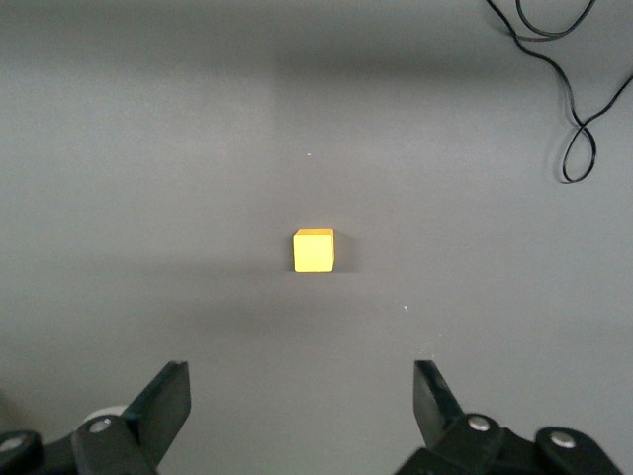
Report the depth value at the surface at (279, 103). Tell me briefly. That's 51.2 centimeters.
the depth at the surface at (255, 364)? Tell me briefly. I'd say 59.1 centimeters.
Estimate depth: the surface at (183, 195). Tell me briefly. That's 54.6 centimeters.
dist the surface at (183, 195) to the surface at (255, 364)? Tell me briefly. approx 27.7 centimeters
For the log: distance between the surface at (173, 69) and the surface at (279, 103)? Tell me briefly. Just about 15.1 centimeters.
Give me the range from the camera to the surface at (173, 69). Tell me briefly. Around 51.3 centimeters.
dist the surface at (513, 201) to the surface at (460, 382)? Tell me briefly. Just about 27.7 centimeters.
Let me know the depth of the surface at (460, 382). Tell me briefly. Around 57.2 centimeters.
